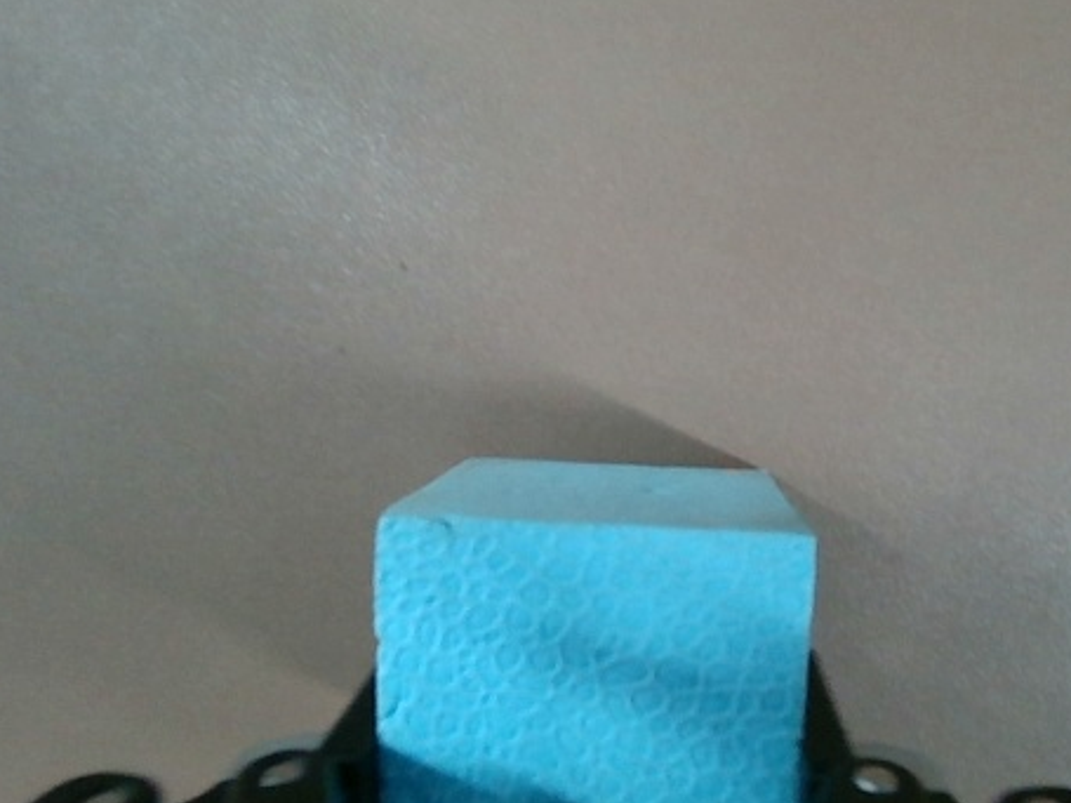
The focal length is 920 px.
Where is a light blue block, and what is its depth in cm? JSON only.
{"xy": [591, 627], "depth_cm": 12.3}
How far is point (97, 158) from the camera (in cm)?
17.8
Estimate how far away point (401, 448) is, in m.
0.181
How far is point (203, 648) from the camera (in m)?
0.183
